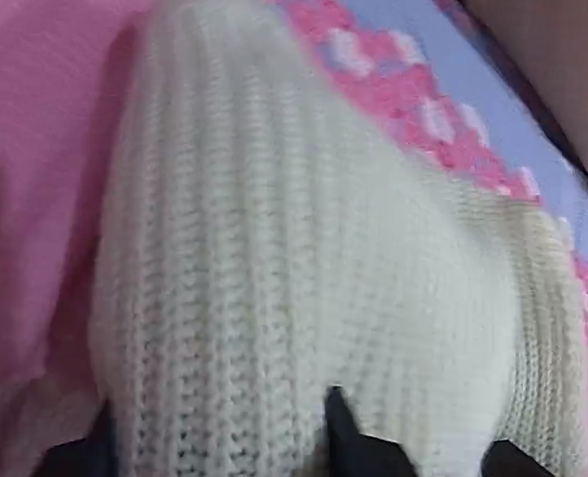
**Camera distance of the point at column 321, row 231, in inches? No need to be exact.**
about 5 inches

**what depth is the point at column 383, row 75 at
I need it in inches. No need to be exact.**
about 13 inches

**At what distance from the camera does the point at column 270, row 422 appear, in inches? No need to be exact.**
about 4 inches

